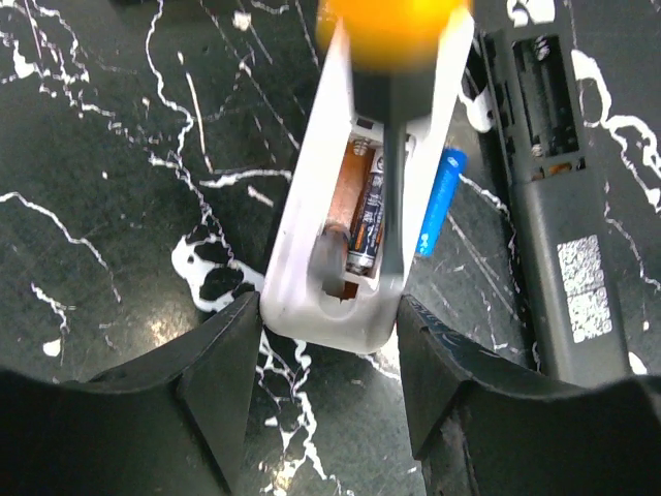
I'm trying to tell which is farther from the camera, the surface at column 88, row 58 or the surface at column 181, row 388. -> The surface at column 88, row 58
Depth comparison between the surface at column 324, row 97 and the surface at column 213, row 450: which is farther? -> The surface at column 324, row 97
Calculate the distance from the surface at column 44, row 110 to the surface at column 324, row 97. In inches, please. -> 3.8 inches
